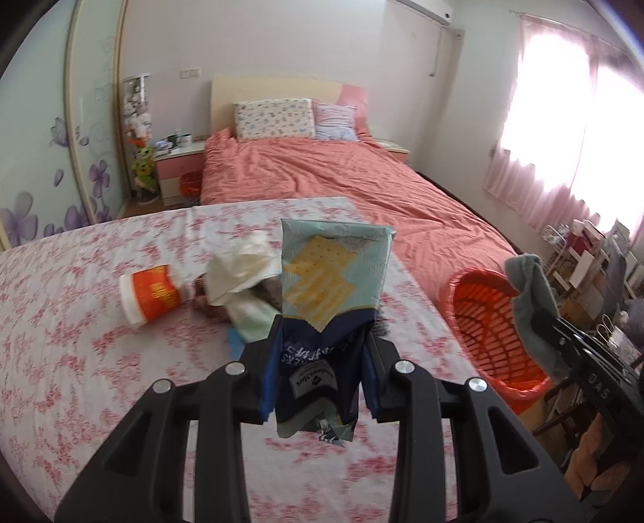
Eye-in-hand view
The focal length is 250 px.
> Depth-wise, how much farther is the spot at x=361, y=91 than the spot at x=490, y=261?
approx. 1.11 m
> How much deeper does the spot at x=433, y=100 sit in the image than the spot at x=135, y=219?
approx. 1.97 m
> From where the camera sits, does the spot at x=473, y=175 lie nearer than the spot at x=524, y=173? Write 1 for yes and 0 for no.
0
